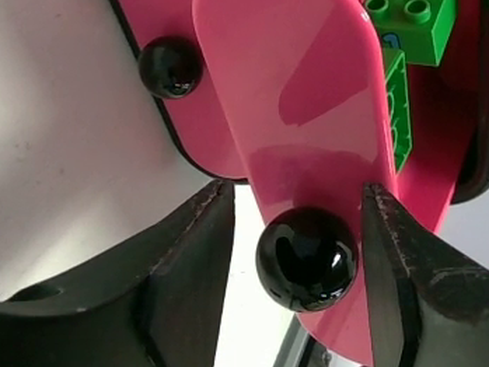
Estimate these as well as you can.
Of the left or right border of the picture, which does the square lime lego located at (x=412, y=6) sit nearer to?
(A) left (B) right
(B)
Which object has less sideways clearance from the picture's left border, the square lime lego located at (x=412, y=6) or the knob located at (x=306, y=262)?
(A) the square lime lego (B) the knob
(B)
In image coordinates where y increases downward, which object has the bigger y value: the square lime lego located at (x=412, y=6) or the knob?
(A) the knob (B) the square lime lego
(A)
